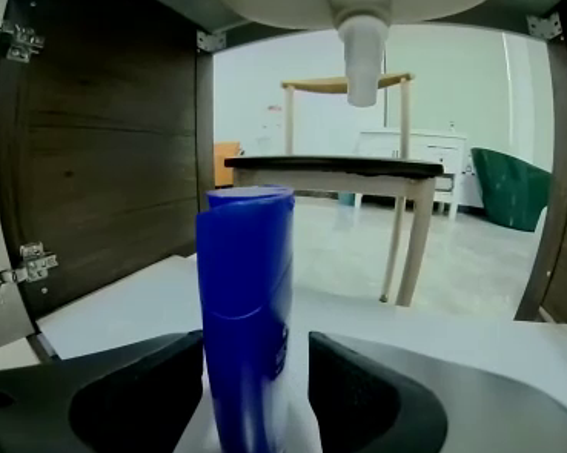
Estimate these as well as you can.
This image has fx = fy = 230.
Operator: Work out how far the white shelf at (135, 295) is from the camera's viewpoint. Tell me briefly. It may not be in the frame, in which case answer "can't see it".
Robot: Roughly 29.7 centimeters from the viewpoint.
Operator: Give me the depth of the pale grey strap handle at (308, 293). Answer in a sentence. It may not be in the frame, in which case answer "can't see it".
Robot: can't see it
